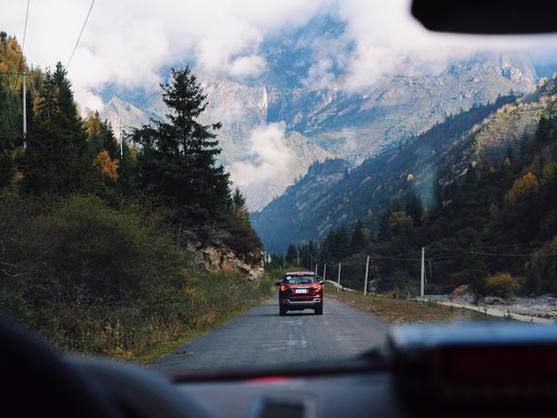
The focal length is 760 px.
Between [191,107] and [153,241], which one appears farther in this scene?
[191,107]

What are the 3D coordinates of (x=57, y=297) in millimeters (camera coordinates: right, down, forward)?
(-5875, 2355, 20321)

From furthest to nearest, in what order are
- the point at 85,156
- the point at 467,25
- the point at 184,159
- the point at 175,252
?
the point at 85,156 → the point at 184,159 → the point at 175,252 → the point at 467,25

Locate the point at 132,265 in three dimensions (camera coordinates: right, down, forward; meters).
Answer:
(-4.51, 1.74, 23.63)

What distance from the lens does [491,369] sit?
1.63 m

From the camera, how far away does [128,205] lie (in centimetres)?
3126

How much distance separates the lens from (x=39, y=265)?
67.0 ft

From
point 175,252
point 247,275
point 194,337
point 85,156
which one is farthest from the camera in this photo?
point 247,275

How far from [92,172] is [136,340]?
3909 cm

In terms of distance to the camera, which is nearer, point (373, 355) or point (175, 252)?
point (373, 355)

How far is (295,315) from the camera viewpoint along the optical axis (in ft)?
116

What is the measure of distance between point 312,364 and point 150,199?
35.9 m

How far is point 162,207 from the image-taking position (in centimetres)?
3931

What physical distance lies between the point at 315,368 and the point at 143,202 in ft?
123

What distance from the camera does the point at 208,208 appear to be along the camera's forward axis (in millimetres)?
50947

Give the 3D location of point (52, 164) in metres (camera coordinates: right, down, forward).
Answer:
(-14.52, -2.88, 49.18)

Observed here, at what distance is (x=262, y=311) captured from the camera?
42080mm

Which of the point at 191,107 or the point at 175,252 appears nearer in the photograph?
the point at 175,252

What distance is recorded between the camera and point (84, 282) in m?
21.9

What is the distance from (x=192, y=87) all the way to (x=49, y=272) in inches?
1297

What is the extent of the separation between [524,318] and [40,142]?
3288 centimetres

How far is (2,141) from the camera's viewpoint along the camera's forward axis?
35972 millimetres

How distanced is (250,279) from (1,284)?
6033cm
